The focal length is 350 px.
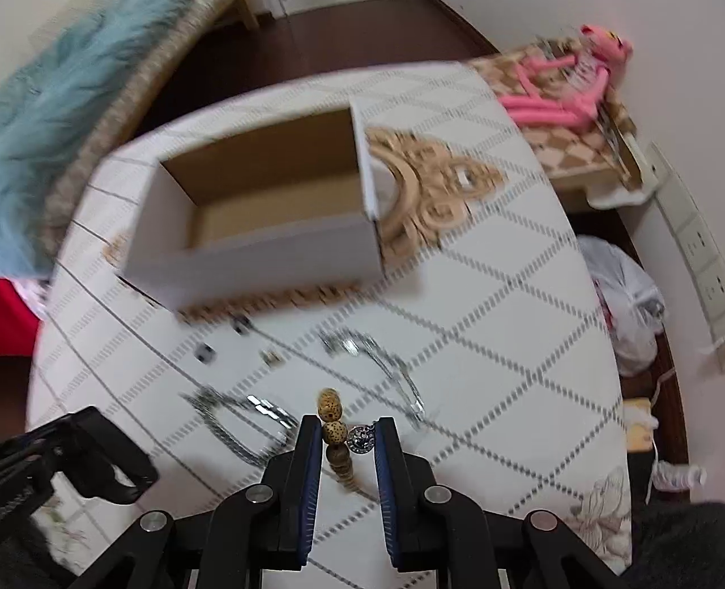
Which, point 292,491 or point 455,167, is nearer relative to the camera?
point 292,491

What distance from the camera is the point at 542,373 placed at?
20.3cm

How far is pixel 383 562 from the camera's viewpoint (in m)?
0.164

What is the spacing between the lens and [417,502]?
0.072 meters

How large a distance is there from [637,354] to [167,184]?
747 millimetres

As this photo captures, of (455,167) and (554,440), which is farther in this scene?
(455,167)

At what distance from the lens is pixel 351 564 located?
166 mm

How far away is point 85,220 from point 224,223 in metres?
0.259

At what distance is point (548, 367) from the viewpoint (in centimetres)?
20.4

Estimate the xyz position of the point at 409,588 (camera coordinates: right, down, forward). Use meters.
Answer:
(0.031, 0.175, 0.153)

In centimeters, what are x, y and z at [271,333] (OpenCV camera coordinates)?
(-6.4, 2.7, 24.1)

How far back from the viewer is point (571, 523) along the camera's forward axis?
0.155 meters

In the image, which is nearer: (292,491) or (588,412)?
(292,491)

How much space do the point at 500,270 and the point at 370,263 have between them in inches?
3.75

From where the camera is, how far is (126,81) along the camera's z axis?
58.5cm

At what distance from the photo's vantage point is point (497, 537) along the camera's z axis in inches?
2.32

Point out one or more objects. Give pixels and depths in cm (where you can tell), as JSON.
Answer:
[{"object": "wooden bead bracelet", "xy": [331, 429]}, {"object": "heavy silver chain bracelet", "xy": [237, 423]}, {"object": "small round silver charm", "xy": [362, 439], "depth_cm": 12.4}, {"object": "thinner silver chain", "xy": [378, 361]}]

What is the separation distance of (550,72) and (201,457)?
97.0 cm
